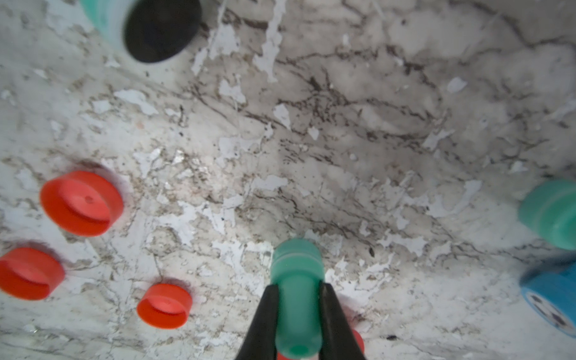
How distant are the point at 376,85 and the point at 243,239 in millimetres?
86

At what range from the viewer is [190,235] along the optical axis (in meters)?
0.106

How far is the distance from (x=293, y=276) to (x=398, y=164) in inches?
2.51

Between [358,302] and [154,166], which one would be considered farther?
[358,302]

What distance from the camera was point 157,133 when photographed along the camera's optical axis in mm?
84

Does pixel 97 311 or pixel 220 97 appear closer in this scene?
pixel 220 97

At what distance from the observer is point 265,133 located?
85mm

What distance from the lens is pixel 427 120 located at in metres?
0.083

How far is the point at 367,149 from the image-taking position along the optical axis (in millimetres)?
88

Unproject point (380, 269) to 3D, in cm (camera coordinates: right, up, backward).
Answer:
(5.1, -4.6, -11.8)

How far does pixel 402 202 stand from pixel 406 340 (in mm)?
110

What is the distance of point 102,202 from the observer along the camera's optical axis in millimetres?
95

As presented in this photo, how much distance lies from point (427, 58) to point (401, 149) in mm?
32

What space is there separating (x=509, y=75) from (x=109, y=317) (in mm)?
227

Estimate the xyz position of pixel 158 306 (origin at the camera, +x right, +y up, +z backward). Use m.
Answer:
(-0.075, -0.068, -0.126)

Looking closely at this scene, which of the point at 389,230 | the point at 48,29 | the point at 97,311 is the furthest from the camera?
the point at 97,311

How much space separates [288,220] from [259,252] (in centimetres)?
2.4

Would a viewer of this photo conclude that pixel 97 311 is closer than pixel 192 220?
No

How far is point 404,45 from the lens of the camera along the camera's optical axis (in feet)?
0.237

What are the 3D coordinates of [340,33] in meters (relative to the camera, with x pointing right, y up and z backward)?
(0.018, 0.046, -0.071)

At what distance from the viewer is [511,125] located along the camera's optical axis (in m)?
0.085

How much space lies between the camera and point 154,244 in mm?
108

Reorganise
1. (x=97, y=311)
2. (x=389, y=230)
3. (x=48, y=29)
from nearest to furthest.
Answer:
(x=48, y=29) → (x=389, y=230) → (x=97, y=311)
